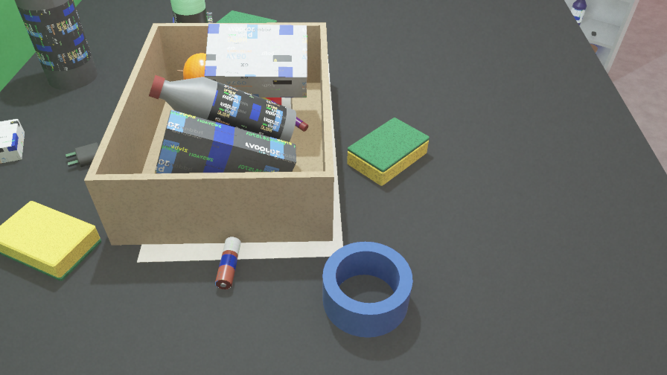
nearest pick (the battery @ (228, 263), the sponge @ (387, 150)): The battery
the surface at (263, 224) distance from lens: 708 mm
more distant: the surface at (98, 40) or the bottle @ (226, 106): The surface at (98, 40)
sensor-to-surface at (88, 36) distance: 1138 mm
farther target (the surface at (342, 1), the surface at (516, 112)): The surface at (342, 1)
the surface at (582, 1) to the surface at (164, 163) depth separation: 1794 mm
